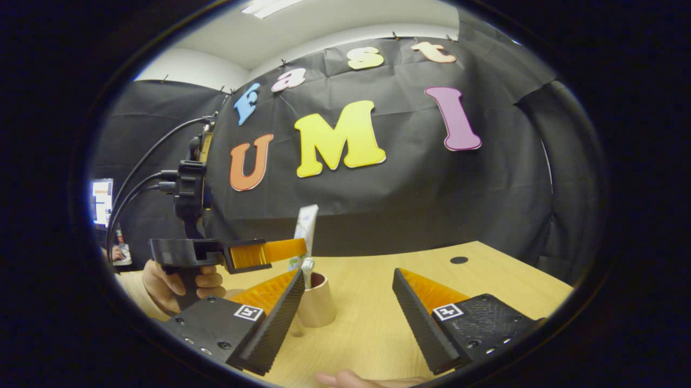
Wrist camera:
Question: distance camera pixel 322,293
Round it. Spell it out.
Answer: twenty-one centimetres

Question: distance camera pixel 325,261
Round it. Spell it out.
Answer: fifty-five centimetres

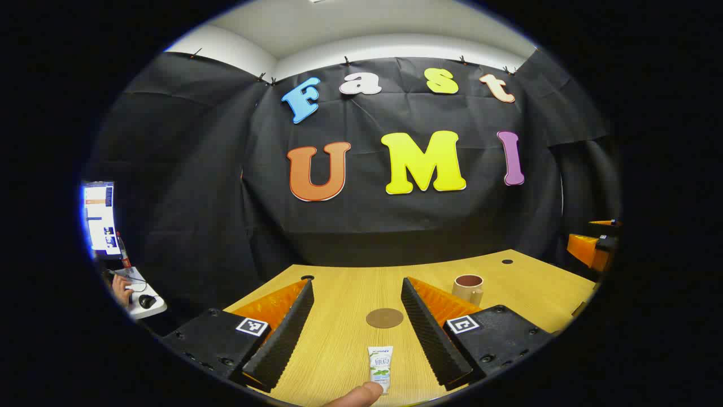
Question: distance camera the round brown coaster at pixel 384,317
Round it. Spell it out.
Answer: thirty-six centimetres

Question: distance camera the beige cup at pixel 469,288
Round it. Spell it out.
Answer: thirty centimetres

